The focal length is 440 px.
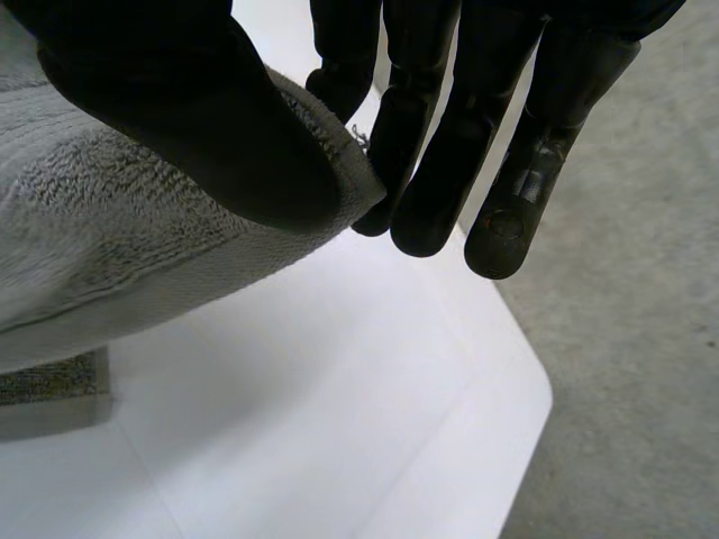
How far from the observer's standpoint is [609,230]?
57.4cm

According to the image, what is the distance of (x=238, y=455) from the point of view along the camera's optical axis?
0.299 meters

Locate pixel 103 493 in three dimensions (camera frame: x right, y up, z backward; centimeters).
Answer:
(-13.8, -12.5, -24.0)

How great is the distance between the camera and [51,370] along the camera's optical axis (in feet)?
0.813

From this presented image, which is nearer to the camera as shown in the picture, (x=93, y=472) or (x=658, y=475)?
(x=93, y=472)

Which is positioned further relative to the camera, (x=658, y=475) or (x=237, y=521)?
(x=658, y=475)

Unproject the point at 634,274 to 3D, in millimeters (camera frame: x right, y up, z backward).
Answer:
(363, -11, -572)

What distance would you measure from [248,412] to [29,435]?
0.425ft

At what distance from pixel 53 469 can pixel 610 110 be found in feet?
2.073

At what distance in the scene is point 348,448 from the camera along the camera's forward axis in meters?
0.362

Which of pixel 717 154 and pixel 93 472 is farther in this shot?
pixel 717 154

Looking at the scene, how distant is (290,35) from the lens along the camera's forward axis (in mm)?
609

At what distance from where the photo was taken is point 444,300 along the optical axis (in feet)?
1.837

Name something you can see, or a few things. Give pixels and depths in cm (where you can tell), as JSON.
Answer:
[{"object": "towel", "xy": [123, 247]}, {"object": "grey floor", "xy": [629, 392], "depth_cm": 61.9}]

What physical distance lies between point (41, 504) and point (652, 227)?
2.106 feet

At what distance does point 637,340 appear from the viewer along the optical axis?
59.3 cm

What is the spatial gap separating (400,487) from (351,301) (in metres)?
0.173

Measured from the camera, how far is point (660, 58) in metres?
0.493
